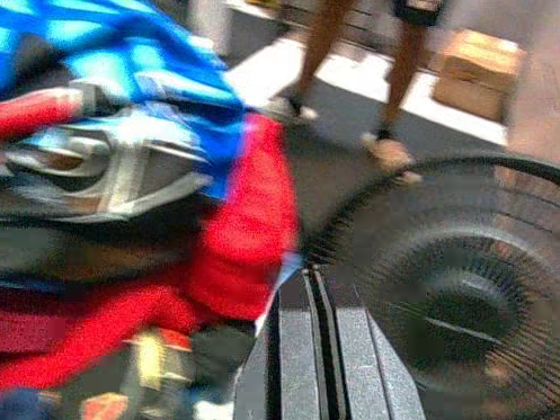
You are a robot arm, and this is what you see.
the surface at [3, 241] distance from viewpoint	20.5 cm.
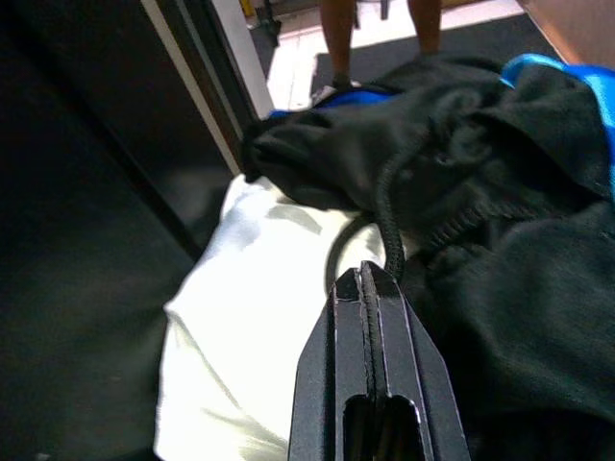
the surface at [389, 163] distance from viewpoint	13.7 cm.
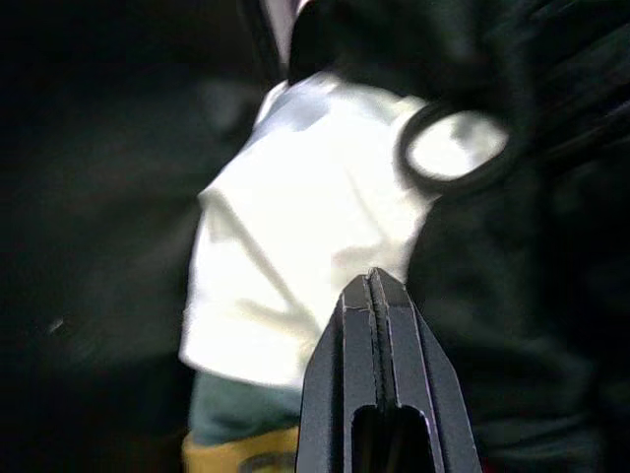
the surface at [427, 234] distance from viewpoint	11.0 cm.
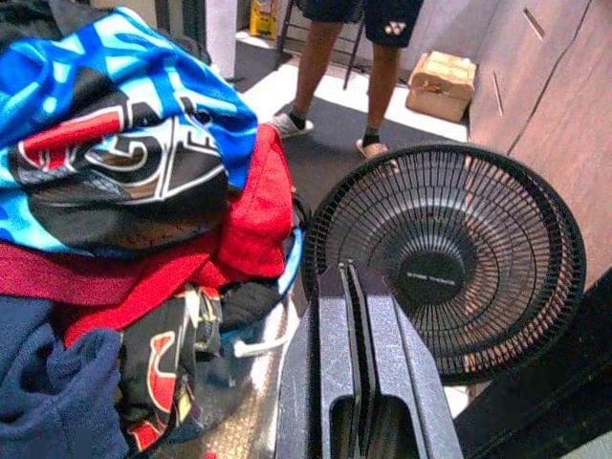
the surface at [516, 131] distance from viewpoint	109.2 cm.
